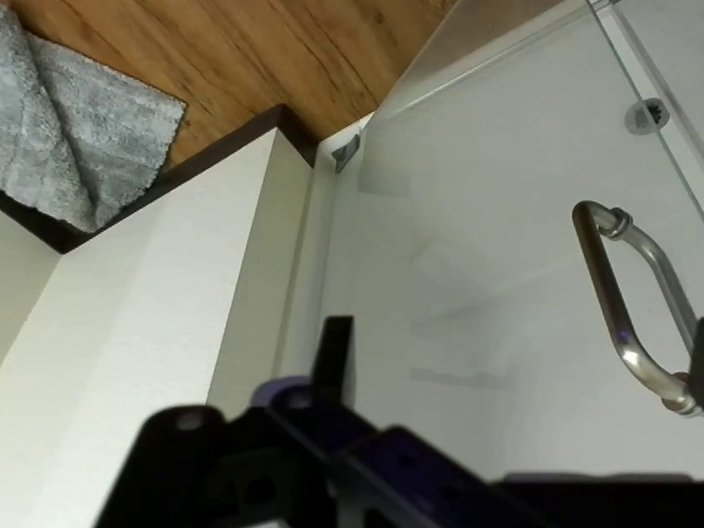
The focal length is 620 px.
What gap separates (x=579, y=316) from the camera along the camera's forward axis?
1210mm

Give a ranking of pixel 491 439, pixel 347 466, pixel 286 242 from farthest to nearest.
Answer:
pixel 286 242
pixel 491 439
pixel 347 466

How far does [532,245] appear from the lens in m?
1.29

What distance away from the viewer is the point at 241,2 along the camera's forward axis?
1589 mm

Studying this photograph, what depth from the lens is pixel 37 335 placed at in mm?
1883

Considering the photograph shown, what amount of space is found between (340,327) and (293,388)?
3.4 centimetres

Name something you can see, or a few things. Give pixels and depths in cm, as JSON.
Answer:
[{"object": "grey mat", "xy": [39, 108], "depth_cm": 179.0}]

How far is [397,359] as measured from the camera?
53.39 inches

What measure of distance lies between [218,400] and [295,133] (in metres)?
0.90

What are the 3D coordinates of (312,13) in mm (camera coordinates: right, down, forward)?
(-98, -638, 1597)

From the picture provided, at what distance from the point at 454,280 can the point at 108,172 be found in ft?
3.95

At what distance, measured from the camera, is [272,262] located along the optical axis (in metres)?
1.44

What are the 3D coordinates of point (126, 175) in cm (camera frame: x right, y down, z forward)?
(-69.2, -27.6, 200.4)

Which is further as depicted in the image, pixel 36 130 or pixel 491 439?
pixel 36 130

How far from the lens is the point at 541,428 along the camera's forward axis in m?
1.18

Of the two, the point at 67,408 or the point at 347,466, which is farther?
the point at 67,408

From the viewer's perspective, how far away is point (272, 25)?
1628 millimetres

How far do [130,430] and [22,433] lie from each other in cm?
46.8
